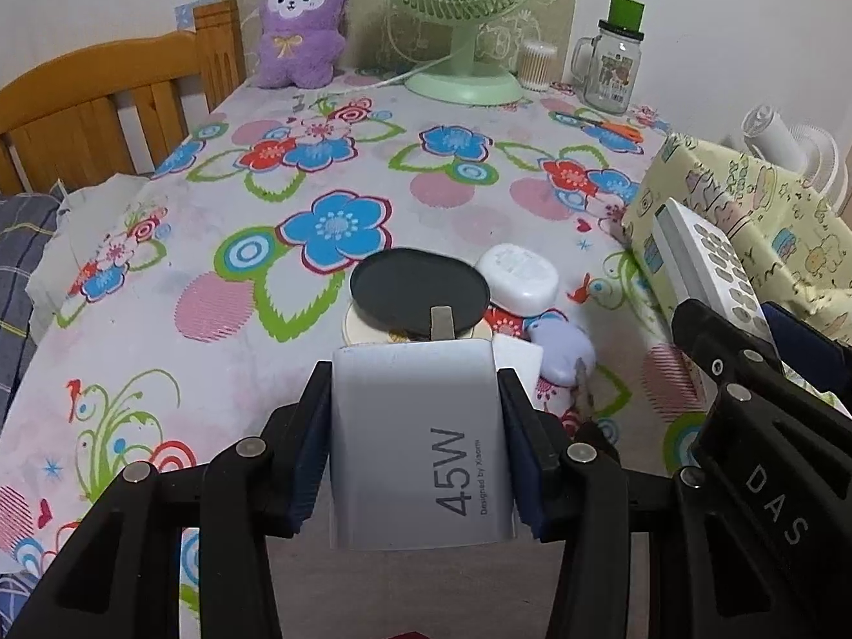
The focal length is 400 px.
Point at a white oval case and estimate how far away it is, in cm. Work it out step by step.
Pixel: (518, 277)
Edges: (476, 263), (556, 297)
Size in the image = √((556 - 476)² + (297 - 263)²) = 87 px
Physical size ≈ 5.2 cm
Distance from the camera = focal length × physical size / size in the image = 400 × 5.2 / 87 = 23.9 cm
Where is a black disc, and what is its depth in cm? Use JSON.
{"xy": [417, 290], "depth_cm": 20.7}
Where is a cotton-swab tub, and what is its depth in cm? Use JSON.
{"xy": [537, 64], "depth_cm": 52.9}
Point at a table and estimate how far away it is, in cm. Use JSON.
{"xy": [162, 335], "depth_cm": 20.5}
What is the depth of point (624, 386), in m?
0.194
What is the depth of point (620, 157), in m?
0.403
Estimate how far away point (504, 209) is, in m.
0.307
